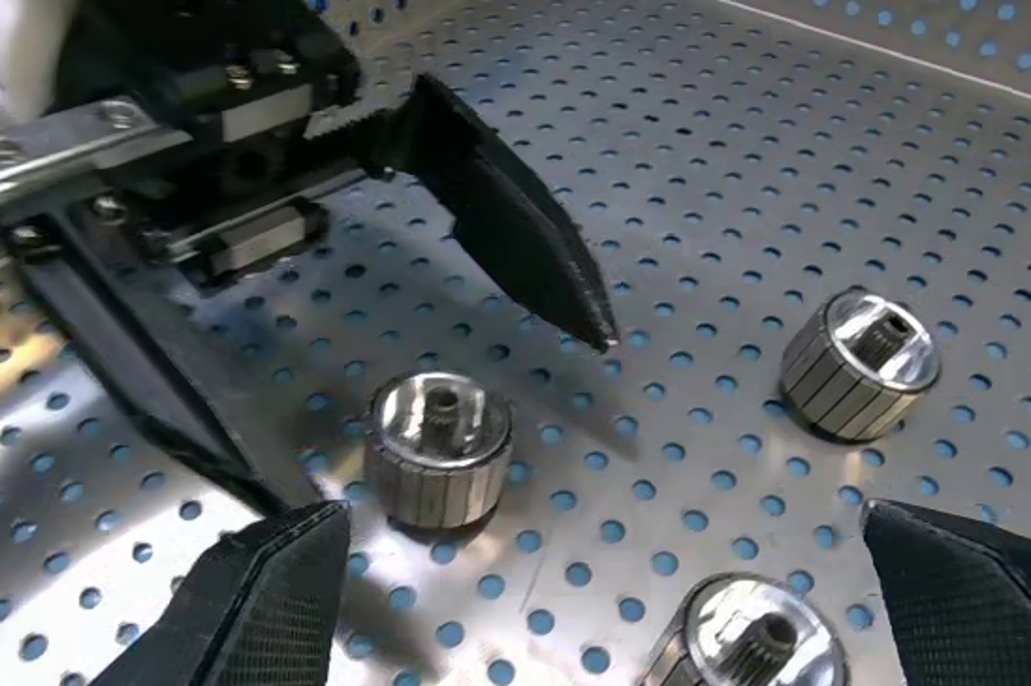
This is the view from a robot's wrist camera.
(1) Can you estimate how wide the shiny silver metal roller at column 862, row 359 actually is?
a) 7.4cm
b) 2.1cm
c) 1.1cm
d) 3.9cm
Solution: d
